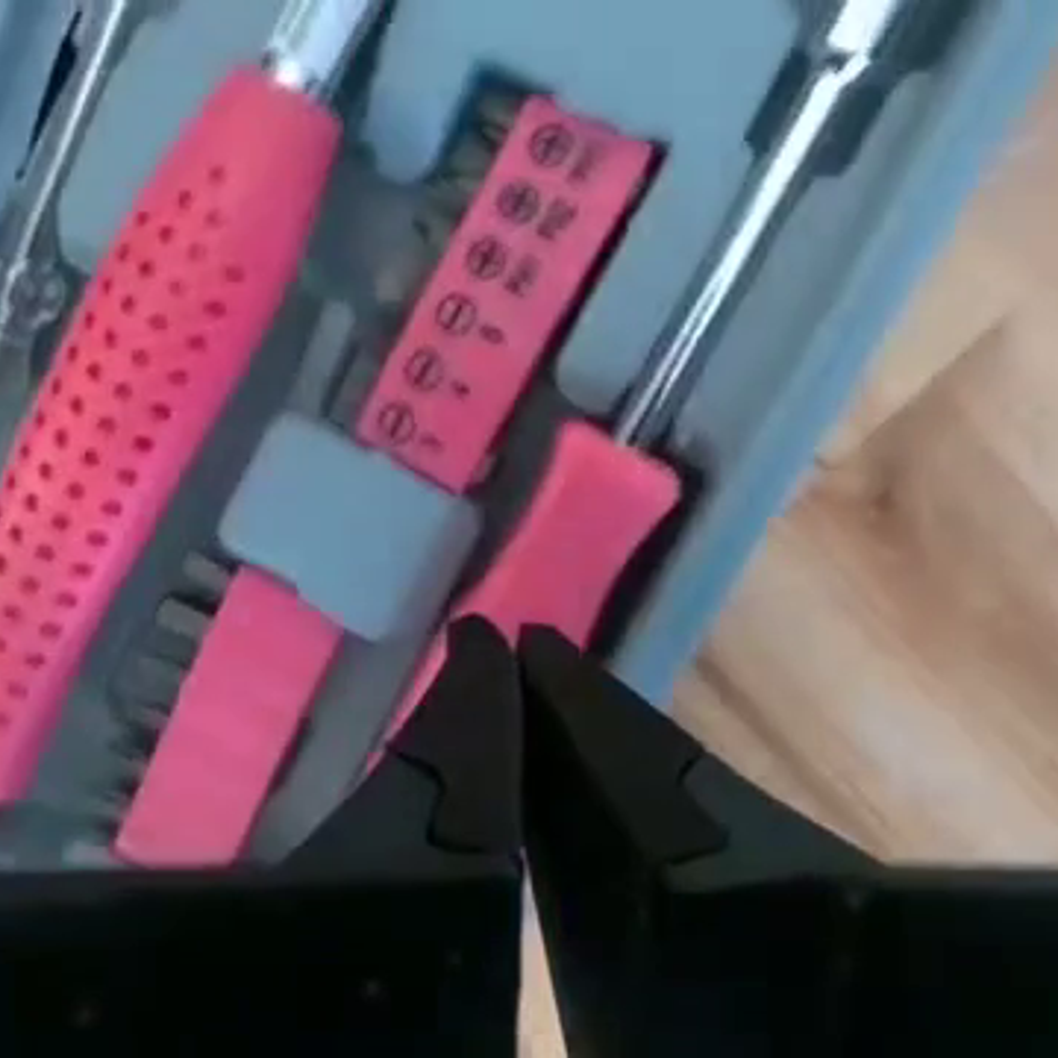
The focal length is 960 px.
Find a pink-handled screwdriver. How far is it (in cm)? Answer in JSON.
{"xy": [133, 412], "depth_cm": 12.4}
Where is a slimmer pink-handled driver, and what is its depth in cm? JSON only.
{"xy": [571, 545], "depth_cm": 12.2}
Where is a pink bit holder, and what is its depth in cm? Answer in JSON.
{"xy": [483, 280], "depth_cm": 12.5}
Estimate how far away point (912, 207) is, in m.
0.118
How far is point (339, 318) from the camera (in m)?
0.134
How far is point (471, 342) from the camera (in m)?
0.125
